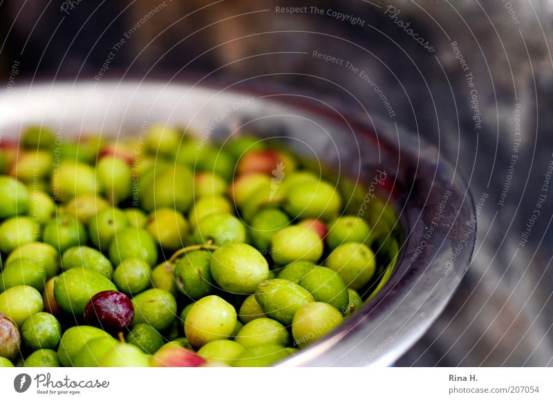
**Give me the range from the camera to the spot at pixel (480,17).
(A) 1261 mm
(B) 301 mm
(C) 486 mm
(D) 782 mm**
B

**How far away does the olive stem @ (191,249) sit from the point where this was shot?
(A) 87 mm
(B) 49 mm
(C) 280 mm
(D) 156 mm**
C

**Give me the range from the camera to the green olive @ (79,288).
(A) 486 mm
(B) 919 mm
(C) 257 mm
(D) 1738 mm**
C

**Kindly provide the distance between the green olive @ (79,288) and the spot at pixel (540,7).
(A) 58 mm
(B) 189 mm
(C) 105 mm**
B

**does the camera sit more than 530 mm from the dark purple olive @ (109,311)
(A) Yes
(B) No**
B

